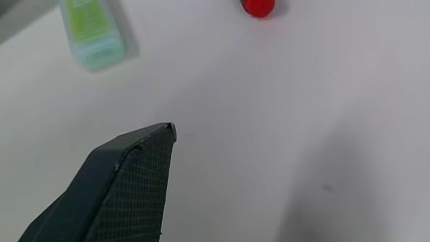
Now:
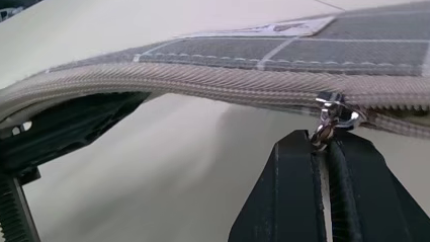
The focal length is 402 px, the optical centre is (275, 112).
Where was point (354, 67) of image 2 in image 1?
out of view
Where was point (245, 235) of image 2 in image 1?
on the gripper
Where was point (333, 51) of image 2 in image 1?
out of view
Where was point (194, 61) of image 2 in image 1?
out of view
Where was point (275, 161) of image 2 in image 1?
on the gripper
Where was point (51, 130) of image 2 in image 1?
out of view
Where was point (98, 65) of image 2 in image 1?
out of view
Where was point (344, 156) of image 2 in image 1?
on the gripper
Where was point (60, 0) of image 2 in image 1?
out of view
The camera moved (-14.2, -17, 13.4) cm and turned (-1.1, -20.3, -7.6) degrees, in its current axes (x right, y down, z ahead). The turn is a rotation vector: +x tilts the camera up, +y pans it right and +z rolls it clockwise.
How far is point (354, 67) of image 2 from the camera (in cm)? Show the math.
In image 1: out of view, so can't triangulate
Depth ≈ 9.6 cm
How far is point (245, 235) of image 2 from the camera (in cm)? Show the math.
In image 1: it moves with the camera, so can't triangulate
Depth ≈ 6.5 cm
